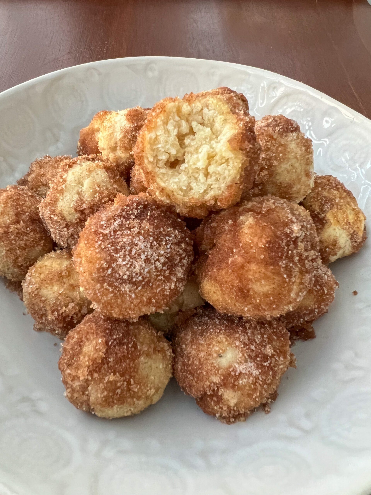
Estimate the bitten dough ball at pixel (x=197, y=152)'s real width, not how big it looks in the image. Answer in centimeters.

3.8 centimeters.

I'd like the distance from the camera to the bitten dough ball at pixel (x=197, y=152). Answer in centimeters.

15.6 centimeters.

